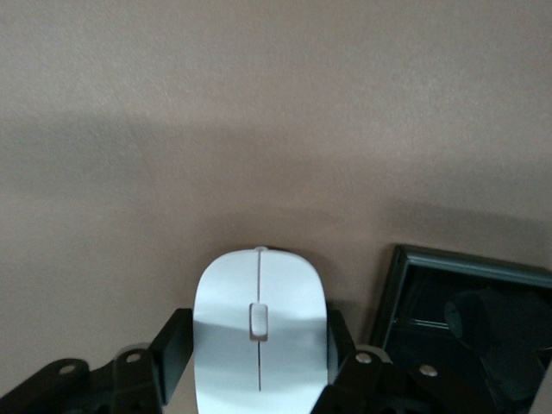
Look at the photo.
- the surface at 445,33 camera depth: 127 millimetres
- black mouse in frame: no
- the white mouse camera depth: 133 millimetres
